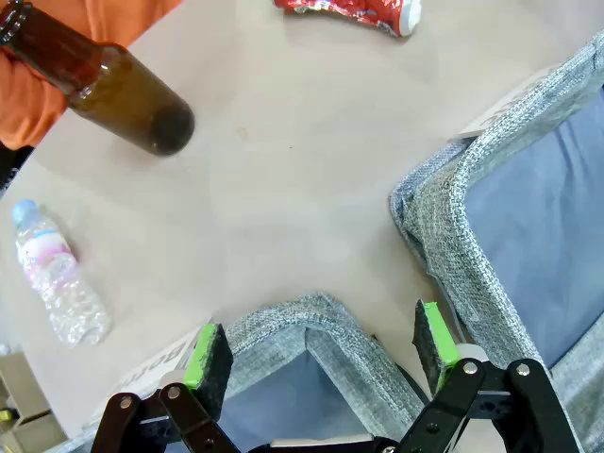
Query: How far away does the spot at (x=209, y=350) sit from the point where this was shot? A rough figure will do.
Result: About 11 centimeters.
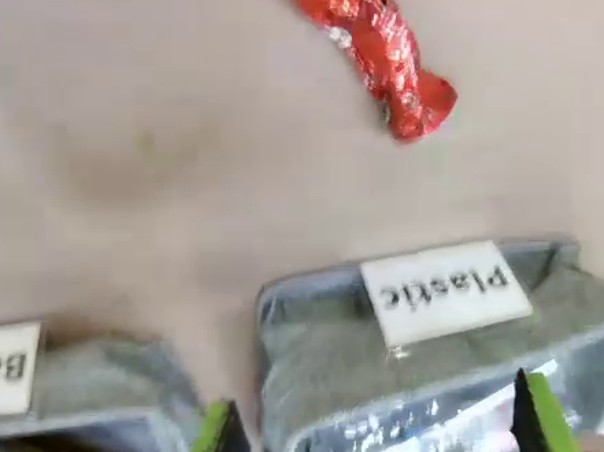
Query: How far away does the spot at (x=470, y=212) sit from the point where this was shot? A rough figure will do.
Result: About 36 centimeters.
